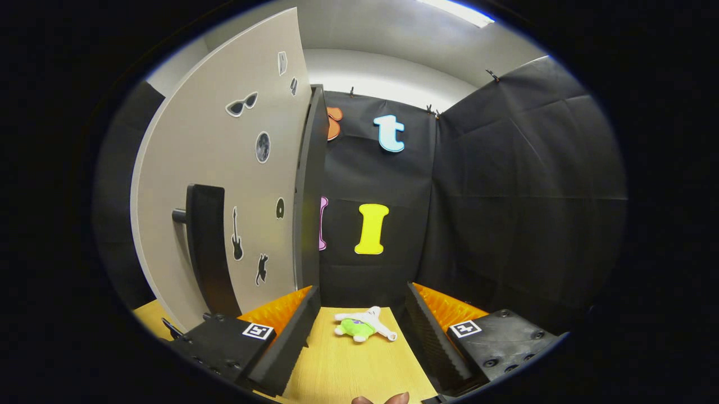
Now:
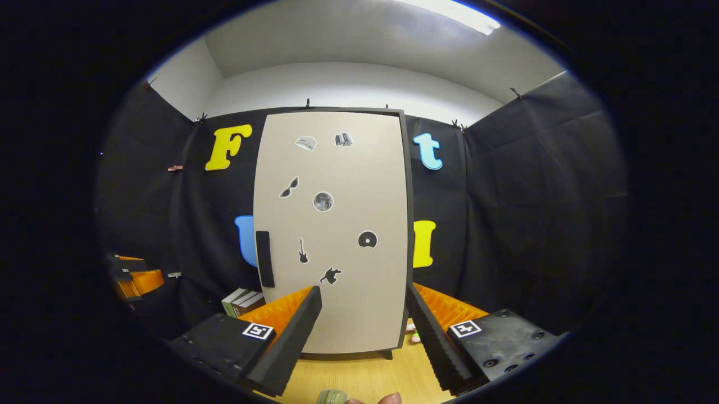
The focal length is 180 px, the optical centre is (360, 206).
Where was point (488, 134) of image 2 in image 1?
[461, 119]
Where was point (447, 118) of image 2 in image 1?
[421, 103]
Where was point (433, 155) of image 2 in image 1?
[395, 137]
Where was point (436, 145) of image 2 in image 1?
[400, 127]
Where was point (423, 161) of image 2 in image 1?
[381, 142]
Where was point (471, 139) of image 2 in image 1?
[444, 125]
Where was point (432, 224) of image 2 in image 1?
[385, 209]
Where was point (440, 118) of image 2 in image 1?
[412, 102]
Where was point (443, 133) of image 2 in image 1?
[412, 117]
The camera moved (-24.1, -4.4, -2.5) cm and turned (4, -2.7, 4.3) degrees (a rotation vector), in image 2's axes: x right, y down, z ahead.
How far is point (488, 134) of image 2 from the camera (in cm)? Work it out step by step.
Match in image 1: (461, 119)
Lens distortion: too large to triangulate
Depth ≈ 85.2 cm
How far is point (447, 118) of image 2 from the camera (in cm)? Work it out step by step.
Match in image 1: (421, 103)
Lens distortion: too large to triangulate
Depth ≈ 115.0 cm
